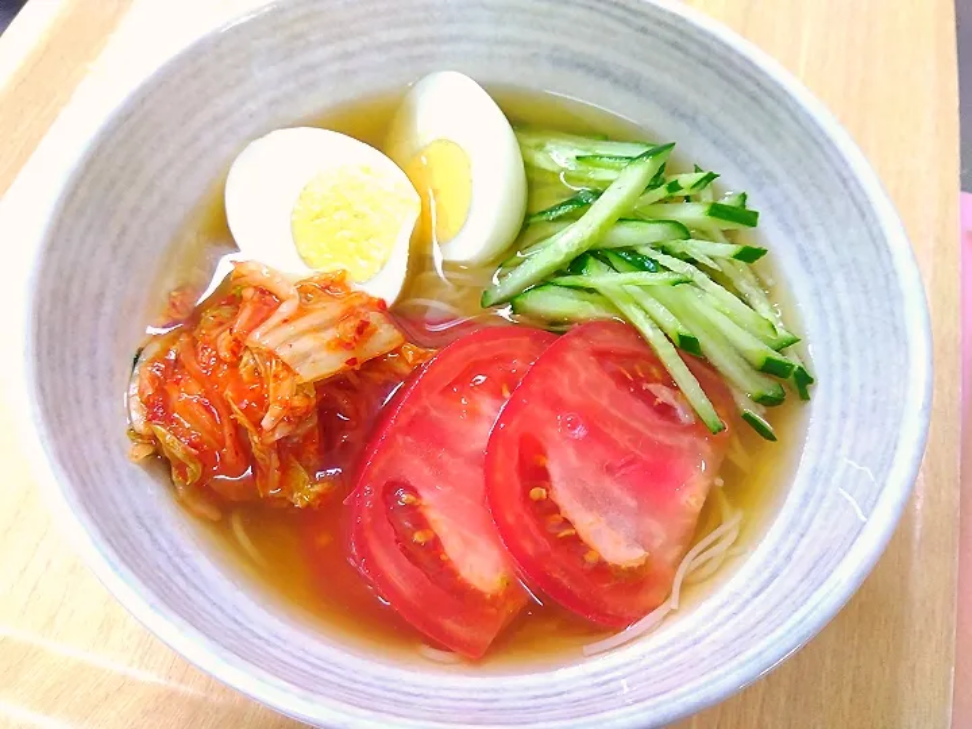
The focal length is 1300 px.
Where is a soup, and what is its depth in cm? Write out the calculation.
Pixel: (454, 316)
Edges: (135, 451), (778, 316)
Span in the image = √((778 − 135)² + (451 − 316)²) = 657 px
Actual span ≈ 14.7 cm
Depth = focal length × actual span ÷ span in the image = 1300 × 14.7 ÷ 657 = 29.1 cm
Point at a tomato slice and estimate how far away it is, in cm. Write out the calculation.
Pixel: (443, 494)
Edges: (427, 635), (462, 338)
Span in the image = √((462 − 427)² + (635 − 338)²) = 299 px
Actual span ≈ 6.3 cm
Depth = focal length × actual span ÷ span in the image = 1300 × 6.3 ÷ 299 = 27.4 cm
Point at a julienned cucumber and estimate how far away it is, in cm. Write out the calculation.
Pixel: (581, 228)
Edges: (483, 305), (672, 146)
Span in the image = √((672 − 483)² + (305 − 146)²) = 247 px
Actual span ≈ 5.7 cm
Depth = focal length × actual span ÷ span in the image = 1300 × 5.7 ÷ 247 = 30.0 cm
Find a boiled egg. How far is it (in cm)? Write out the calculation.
Pixel: (323, 208)
Edges: (230, 170), (408, 243)
Span in the image = √((408 − 230)² + (243 − 170)²) = 192 px
Actual span ≈ 4.6 cm
Depth = focal length × actual span ÷ span in the image = 1300 × 4.6 ÷ 192 = 31.1 cm
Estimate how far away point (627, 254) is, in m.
0.300
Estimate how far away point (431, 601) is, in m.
0.264
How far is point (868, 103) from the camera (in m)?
0.332
